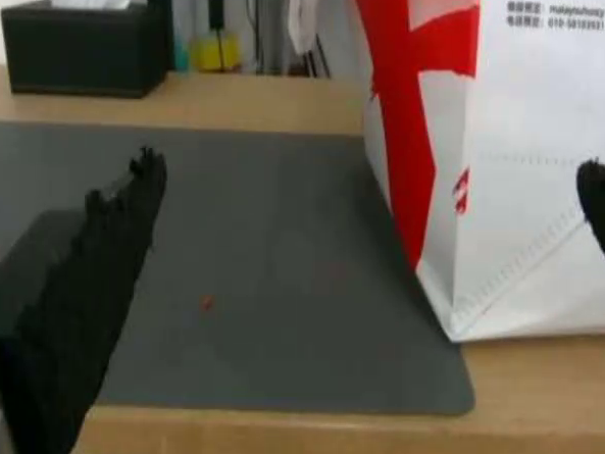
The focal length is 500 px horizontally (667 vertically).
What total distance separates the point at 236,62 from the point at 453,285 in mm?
923

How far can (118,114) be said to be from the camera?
0.691 metres

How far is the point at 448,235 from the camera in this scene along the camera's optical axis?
311 mm

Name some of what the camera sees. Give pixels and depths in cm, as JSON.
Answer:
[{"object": "bag", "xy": [574, 110], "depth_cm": 28.2}, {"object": "black tissue box", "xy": [85, 46], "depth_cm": 72.5}, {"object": "grey mat", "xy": [267, 254], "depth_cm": 42.0}, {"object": "small red scrap", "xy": [206, 302], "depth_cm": 37.0}]

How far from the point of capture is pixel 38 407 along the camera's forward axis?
0.077 meters

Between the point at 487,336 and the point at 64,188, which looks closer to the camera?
the point at 487,336

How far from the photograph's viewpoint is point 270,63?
246.8 centimetres

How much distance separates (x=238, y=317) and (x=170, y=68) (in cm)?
61.7

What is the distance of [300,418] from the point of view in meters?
0.294

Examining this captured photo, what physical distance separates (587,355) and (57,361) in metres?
0.341

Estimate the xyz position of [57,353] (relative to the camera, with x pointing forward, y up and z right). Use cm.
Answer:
(8.2, -1.5, -3.9)

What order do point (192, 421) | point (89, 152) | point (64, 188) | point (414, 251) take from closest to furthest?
point (192, 421), point (414, 251), point (64, 188), point (89, 152)

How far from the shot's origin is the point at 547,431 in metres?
0.288

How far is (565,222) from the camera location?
0.301 metres

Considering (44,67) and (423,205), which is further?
(44,67)

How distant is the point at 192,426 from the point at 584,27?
28.3 centimetres

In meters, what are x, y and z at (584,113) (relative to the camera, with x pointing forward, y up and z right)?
(0.282, 0.050, 0.168)

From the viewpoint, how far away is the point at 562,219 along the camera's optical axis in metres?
0.300
